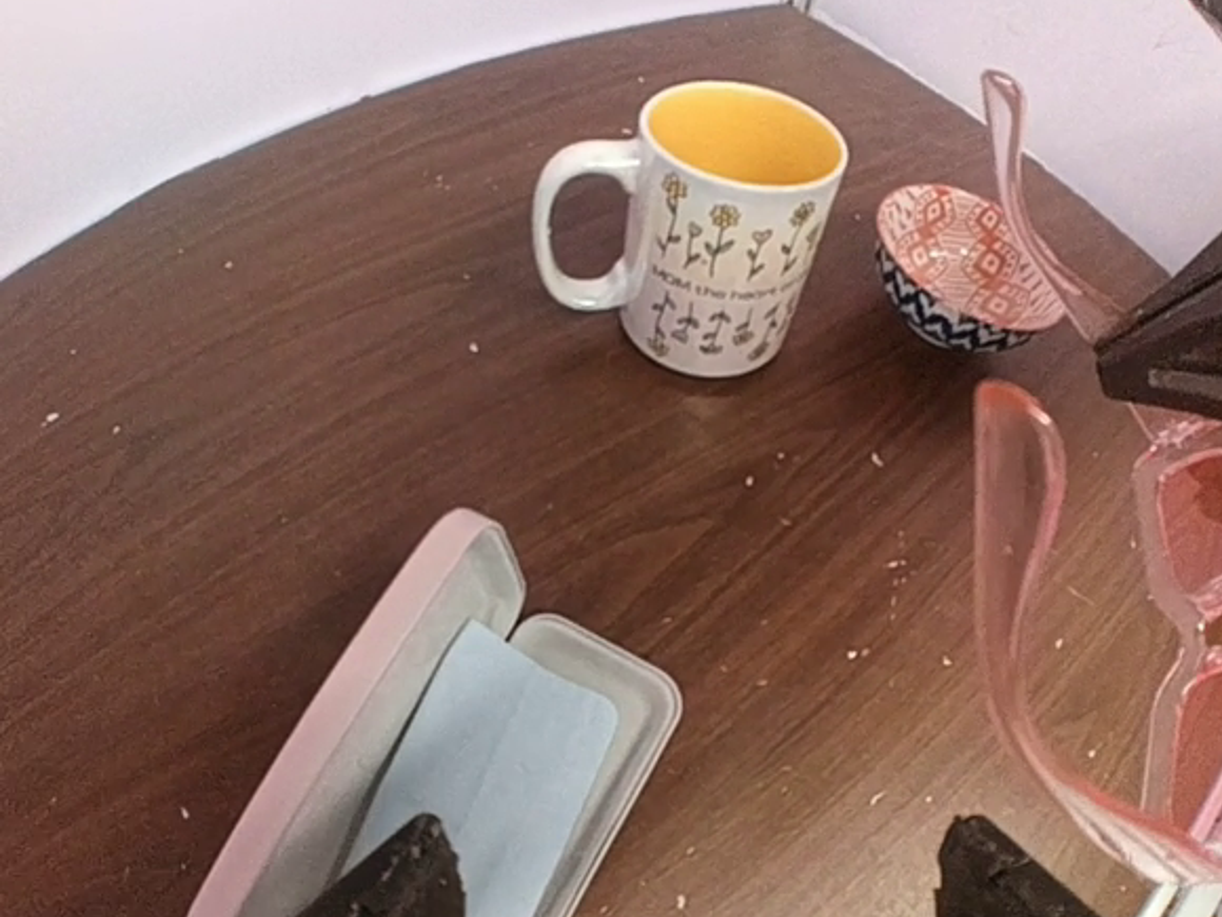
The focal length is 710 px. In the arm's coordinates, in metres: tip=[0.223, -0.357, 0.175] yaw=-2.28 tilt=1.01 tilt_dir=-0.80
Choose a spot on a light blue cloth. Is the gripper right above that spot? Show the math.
Light blue cloth: at (494, 747)
Going straight down, the gripper lands at: (632, 884)
Offset right in the picture ≈ -0.053 m
Offset up in the picture ≈ 0.046 m
Picture right, in the arm's axes = (cos(yaw), sin(yaw)) = (cos(-2.28), sin(-2.28)) = (-0.651, -0.759)
Picture up, in the arm's axes = (-sin(yaw), cos(yaw)) = (0.759, -0.651)
Move = offset right × picture right + offset up × picture up = -0.053 × (-0.651, -0.759) + 0.046 × (0.759, -0.651) = (0.069, 0.010) m
New position = tip + move = (0.223, -0.357) + (0.069, 0.010) = (0.292, -0.347) m
Distance to move = √(0.069² + 0.010²) = 0.070 m
Lined up (within 0.02 m)? 0.070 ≥ 0.02, so no
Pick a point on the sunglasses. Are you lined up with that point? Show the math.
Sunglasses: at (1204, 519)
Going straight down, the gripper lands at: (632, 884)
Offset right in the picture ≈ 0.160 m
Offset up in the picture ≈ 0.086 m
Picture right, in the arm's axes = (cos(yaw), sin(yaw)) = (cos(-2.28), sin(-2.28)) = (-0.651, -0.759)
Picture up, in the arm's axes = (-sin(yaw), cos(yaw)) = (0.759, -0.651)
Move = offset right × picture right + offset up × picture up = 0.160 × (-0.651, -0.759) + 0.086 × (0.759, -0.651) = (-0.039, -0.177) m
New position = tip + move = (0.223, -0.357) + (-0.039, -0.177) = (0.184, -0.534) m
Distance to move = √((-0.039)² + (-0.177)²) = 0.181 m
Lined up (within 0.02 m)? 0.181 ≥ 0.02, so no
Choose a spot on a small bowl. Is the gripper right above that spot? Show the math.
Small bowl: at (972, 262)
Going straight down, the gripper lands at: (632, 884)
Offset right in the picture ≈ 0.190 m
Offset up in the picture ≈ 0.334 m
Picture right, in the arm's axes = (cos(yaw), sin(yaw)) = (cos(-2.28), sin(-2.28)) = (-0.651, -0.759)
Picture up, in the arm's axes = (-sin(yaw), cos(yaw)) = (0.759, -0.651)
Move = offset right × picture right + offset up × picture up = 0.190 × (-0.651, -0.759) + 0.334 × (0.759, -0.651) = (0.130, -0.362) m
New position = tip + move = (0.223, -0.357) + (0.130, -0.362) = (0.353, -0.719) m
Distance to move = √(0.130² + (-0.362)²) = 0.385 m
Lined up (within 0.02 m)? 0.385 ≥ 0.02, so no
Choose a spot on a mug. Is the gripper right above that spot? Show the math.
Mug: at (715, 222)
Going straight down, the gripper lands at: (632, 884)
Offset right in the picture ≈ 0.013 m
Offset up in the picture ≈ 0.222 m
Picture right, in the arm's axes = (cos(yaw), sin(yaw)) = (cos(-2.28), sin(-2.28)) = (-0.651, -0.759)
Picture up, in the arm's axes = (-sin(yaw), cos(yaw)) = (0.759, -0.651)
Move = offset right × picture right + offset up × picture up = 0.013 × (-0.651, -0.759) + 0.222 × (0.759, -0.651) = (0.160, -0.154) m
New position = tip + move = (0.223, -0.357) + (0.160, -0.154) = (0.383, -0.511) m
Distance to move = √(0.160² + (-0.154)²) = 0.222 m
Lined up (within 0.02 m)? 0.222 ≥ 0.02, so no
